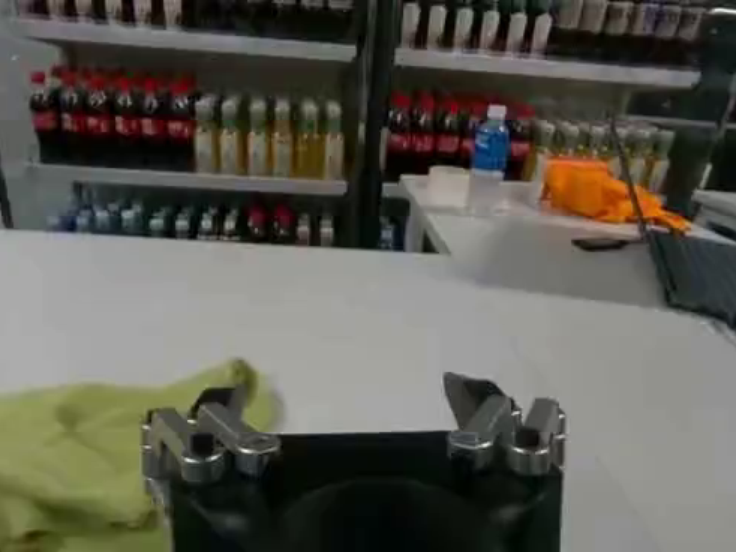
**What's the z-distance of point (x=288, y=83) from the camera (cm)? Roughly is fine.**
163 centimeters

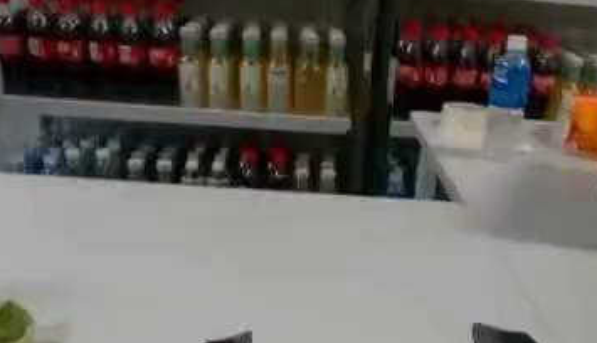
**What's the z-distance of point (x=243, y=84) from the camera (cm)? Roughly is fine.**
143 centimeters

